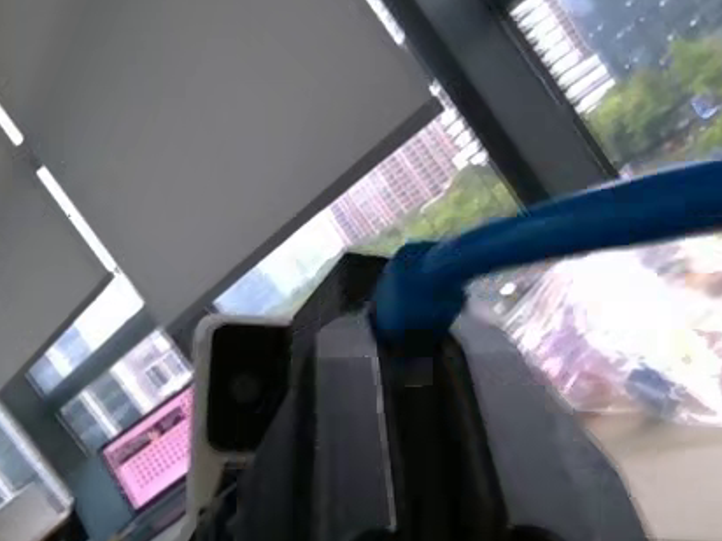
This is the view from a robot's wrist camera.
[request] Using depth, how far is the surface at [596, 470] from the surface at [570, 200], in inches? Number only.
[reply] 1.0
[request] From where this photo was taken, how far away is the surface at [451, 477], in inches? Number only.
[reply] 2.7
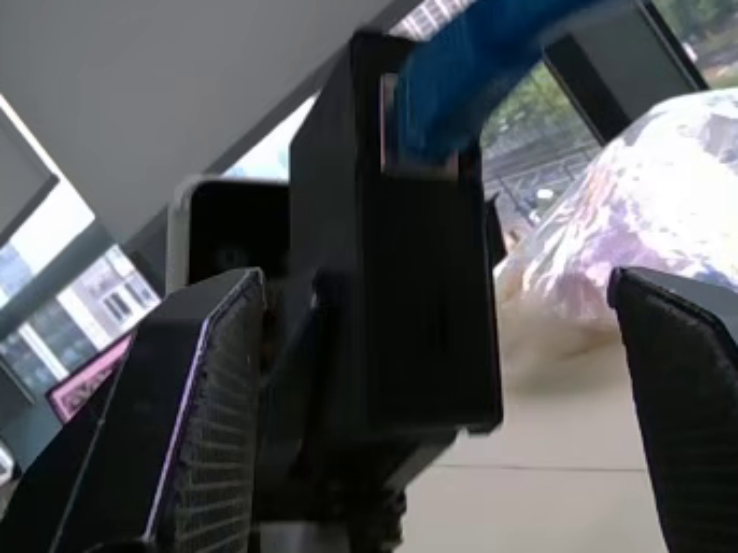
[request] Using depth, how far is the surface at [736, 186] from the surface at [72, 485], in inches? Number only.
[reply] 21.1
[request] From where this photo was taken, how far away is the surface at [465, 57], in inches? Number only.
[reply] 4.0
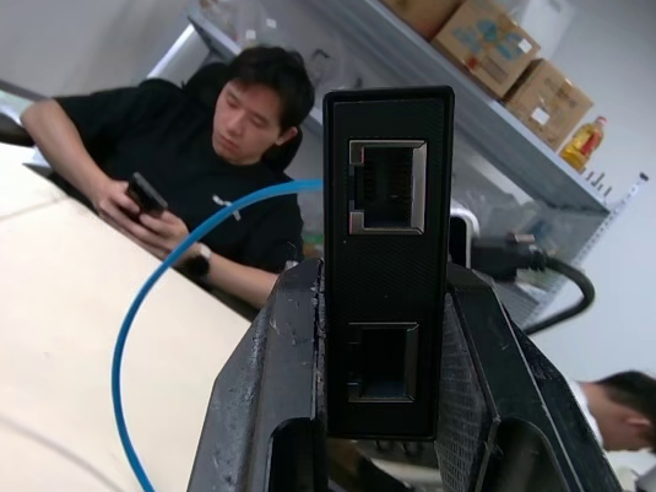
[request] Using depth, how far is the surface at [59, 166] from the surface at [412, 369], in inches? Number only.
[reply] 38.6
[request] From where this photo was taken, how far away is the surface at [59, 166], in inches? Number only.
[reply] 35.4
